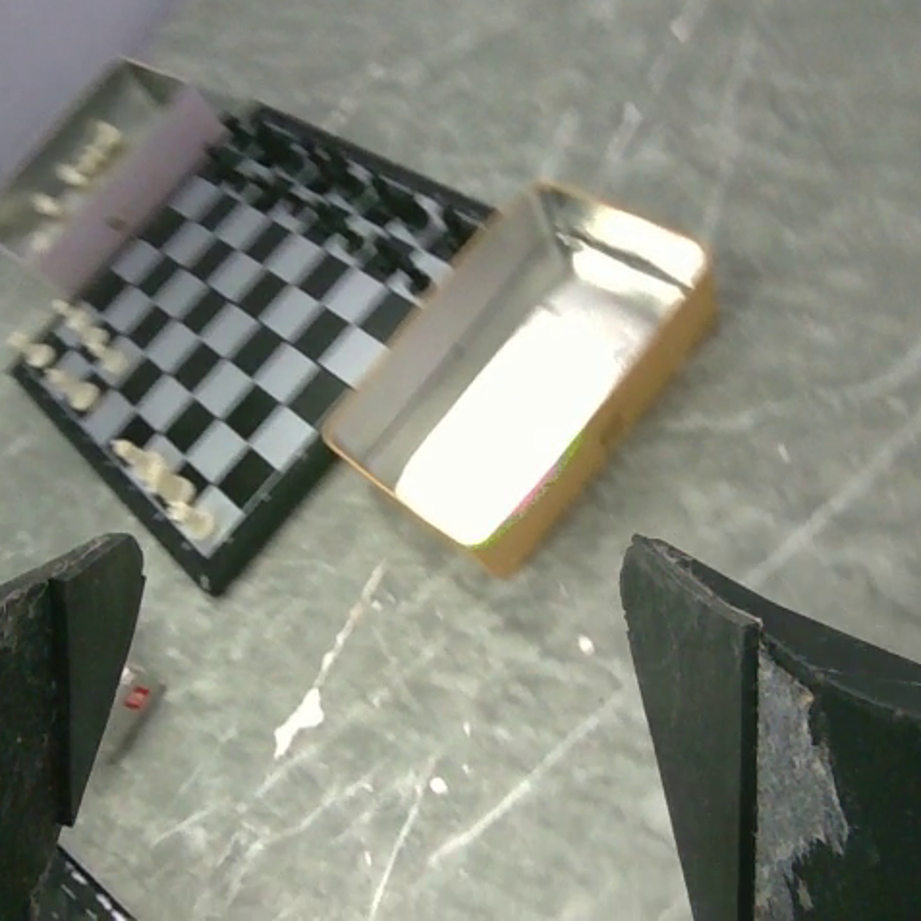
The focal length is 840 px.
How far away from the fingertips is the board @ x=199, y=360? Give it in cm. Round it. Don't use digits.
Forty-three centimetres
